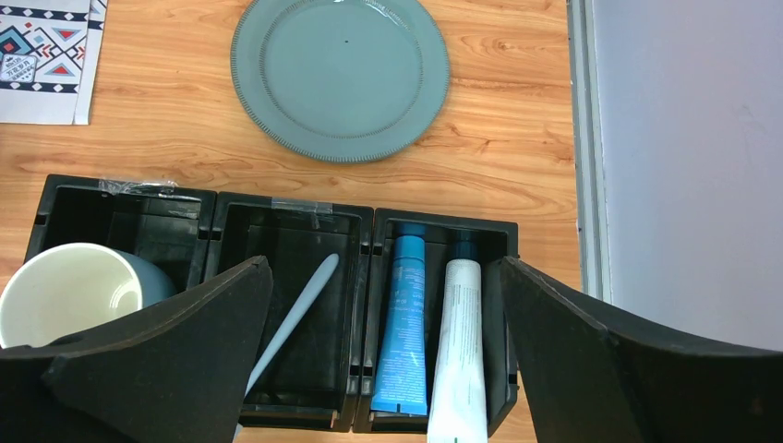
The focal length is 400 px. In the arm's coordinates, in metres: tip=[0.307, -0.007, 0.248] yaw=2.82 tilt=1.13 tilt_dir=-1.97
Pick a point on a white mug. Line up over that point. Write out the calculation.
White mug: at (85, 283)
Where the gripper would land: (349, 293)
Gap right in the picture ≈ -0.179 m
Gap up in the picture ≈ 0.004 m
Picture right, in the arm's axes = (cos(yaw), sin(yaw)) = (cos(2.82), sin(2.82)) = (-0.949, 0.316)
Picture up, in the arm's axes = (-sin(yaw), cos(yaw)) = (-0.316, -0.949)
Move = gap right × picture right + gap up × picture up = -0.179 × (-0.949, 0.316) + 0.004 × (-0.316, -0.949) = (0.169, -0.060) m
Goal = tip + move = (0.307, -0.007) + (0.169, -0.060) = (0.476, -0.067) m
Distance to move = √(0.169² + (-0.060)²) = 0.179 m
Lined up to begin with (within 0.02 m)? 0.179 ≥ 0.02, so no
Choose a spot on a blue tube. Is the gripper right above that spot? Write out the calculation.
Blue tube: at (401, 380)
Where the gripper would land: (349, 293)
Gap right in the picture ≈ 0.045 m
Gap up in the picture ≈ -0.068 m
Picture right, in the arm's axes = (cos(yaw), sin(yaw)) = (cos(2.82), sin(2.82)) = (-0.949, 0.316)
Picture up, in the arm's axes = (-sin(yaw), cos(yaw)) = (-0.316, -0.949)
Move = gap right × picture right + gap up × picture up = 0.045 × (-0.949, 0.316) + (-0.068) × (-0.316, -0.949) = (-0.021, 0.079) m
Goal = tip + move = (0.307, -0.007) + (-0.021, 0.079) = (0.286, 0.072) m
Distance to move = √((-0.021)² + 0.079²) = 0.082 m
Lined up (within 0.02 m)? 0.082 ≥ 0.02, so no
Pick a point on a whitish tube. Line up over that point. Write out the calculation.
Whitish tube: at (458, 411)
Where the gripper would land: (349, 293)
Gap right in the picture ≈ 0.088 m
Gap up in the picture ≈ -0.091 m
Picture right, in the arm's axes = (cos(yaw), sin(yaw)) = (cos(2.82), sin(2.82)) = (-0.949, 0.316)
Picture up, in the arm's axes = (-sin(yaw), cos(yaw)) = (-0.316, -0.949)
Move = gap right × picture right + gap up × picture up = 0.088 × (-0.949, 0.316) + (-0.091) × (-0.316, -0.949) = (-0.055, 0.114) m
Goal = tip + move = (0.307, -0.007) + (-0.055, 0.114) = (0.252, 0.107) m
Distance to move = √((-0.055)² + 0.114²) = 0.127 m
Lined up to begin with (within 0.02 m)? 0.127 ≥ 0.02, so no
